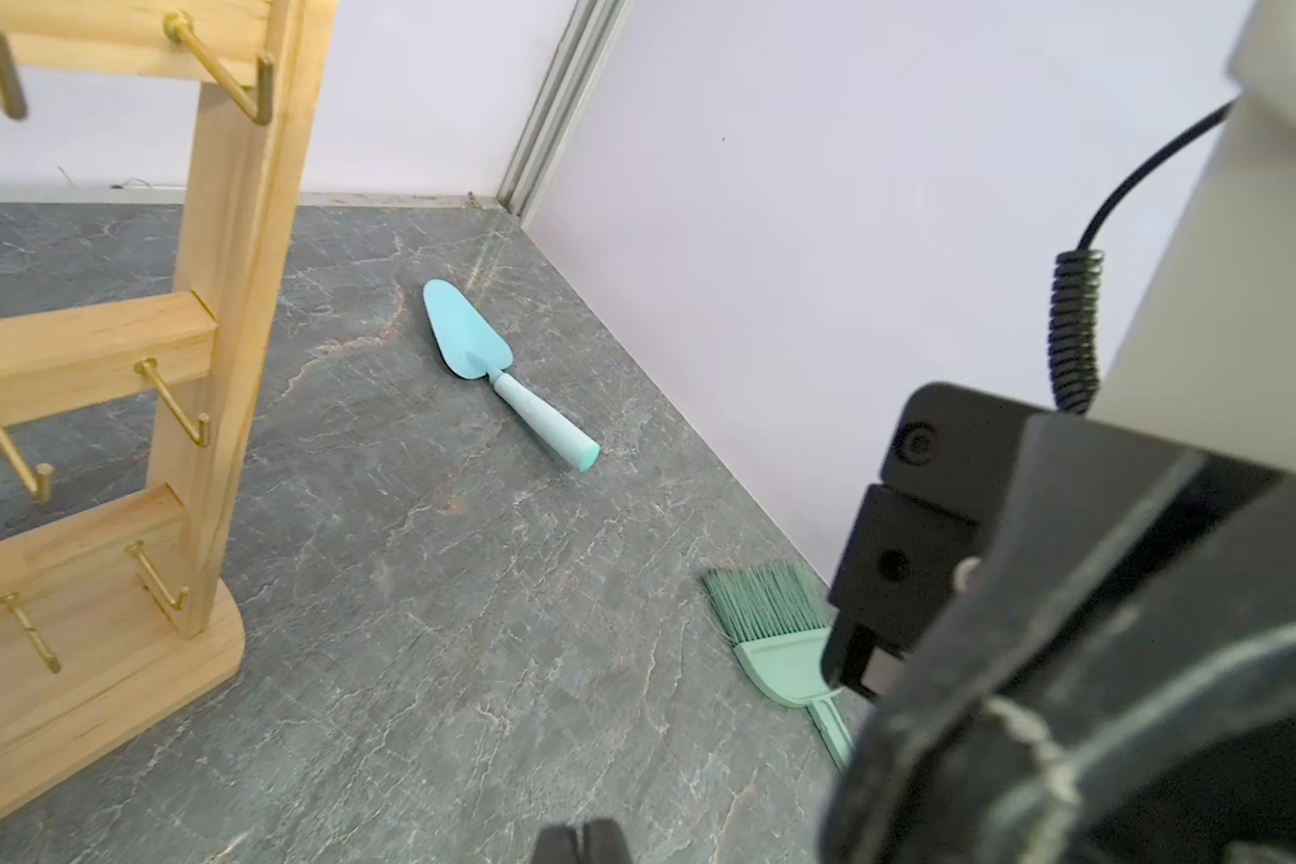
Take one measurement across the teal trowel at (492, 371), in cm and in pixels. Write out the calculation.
Actual size ~ 19.1 cm
Edge pixels: (423, 295), (582, 470)
Size in the image = sqrt((582 - 423)**2 + (470 - 295)**2) = 236 px
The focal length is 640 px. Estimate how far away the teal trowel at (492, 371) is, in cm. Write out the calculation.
Depth = focal length * actual size / size in the image = 640 * 19.1 / 236 = 51.8 cm
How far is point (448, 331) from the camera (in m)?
0.532
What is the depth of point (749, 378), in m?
0.669
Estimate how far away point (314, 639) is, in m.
0.345
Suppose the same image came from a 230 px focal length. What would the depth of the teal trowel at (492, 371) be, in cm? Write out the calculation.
Depth = focal length * actual size / size in the image = 230 * 19.1 / 236 = 18.6 cm
